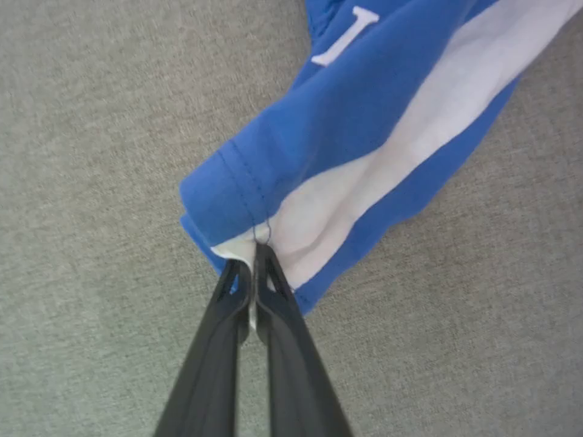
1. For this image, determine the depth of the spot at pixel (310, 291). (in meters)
0.109 m.
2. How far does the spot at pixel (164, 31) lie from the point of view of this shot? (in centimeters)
12.6 cm.
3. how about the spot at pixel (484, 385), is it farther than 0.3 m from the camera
Nope.
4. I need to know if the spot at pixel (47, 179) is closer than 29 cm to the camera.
Yep.
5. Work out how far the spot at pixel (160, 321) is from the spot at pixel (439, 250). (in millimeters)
118 mm.
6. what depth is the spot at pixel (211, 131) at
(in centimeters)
12.3 cm.
